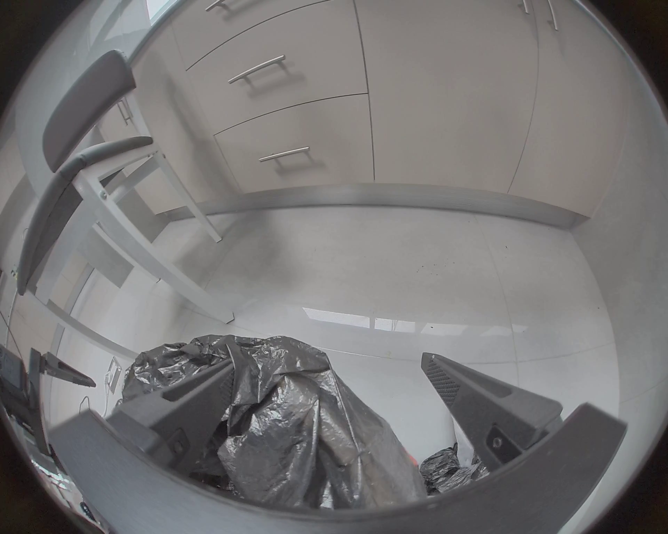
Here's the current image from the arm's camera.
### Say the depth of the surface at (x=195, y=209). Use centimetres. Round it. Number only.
50

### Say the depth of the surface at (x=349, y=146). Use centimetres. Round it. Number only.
38

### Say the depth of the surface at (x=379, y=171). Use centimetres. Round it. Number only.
41

